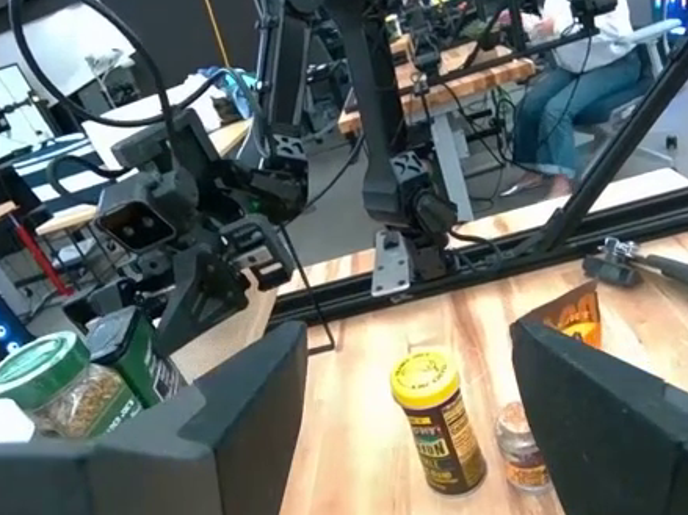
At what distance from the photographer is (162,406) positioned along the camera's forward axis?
70 mm

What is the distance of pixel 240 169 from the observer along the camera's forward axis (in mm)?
461

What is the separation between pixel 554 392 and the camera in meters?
0.086

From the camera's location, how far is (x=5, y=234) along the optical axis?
3882 mm

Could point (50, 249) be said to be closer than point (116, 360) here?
No

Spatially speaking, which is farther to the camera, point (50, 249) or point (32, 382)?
point (50, 249)

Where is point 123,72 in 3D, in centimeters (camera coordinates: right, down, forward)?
(-229.5, -192.8, 539.7)

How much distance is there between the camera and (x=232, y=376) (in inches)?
3.10

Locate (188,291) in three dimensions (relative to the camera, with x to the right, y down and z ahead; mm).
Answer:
(-105, 23, 352)

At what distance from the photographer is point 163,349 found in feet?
1.021

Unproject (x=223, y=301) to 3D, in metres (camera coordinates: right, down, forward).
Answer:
(-0.087, 0.032, 0.376)

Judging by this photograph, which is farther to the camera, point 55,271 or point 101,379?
point 55,271

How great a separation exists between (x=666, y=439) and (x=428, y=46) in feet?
7.207

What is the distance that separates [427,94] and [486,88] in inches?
9.28

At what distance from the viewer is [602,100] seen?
6.838 feet

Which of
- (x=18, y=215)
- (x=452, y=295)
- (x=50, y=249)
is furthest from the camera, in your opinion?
(x=50, y=249)

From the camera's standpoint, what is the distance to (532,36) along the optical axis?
2.119m

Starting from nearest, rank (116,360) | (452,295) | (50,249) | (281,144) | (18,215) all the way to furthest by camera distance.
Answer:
(116,360) < (281,144) < (452,295) < (18,215) < (50,249)

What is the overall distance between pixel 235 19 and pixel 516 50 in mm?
3424

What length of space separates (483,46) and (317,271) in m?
1.720

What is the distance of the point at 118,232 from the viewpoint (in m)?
0.386

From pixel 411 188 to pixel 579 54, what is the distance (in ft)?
6.143

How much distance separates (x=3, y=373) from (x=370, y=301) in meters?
0.463
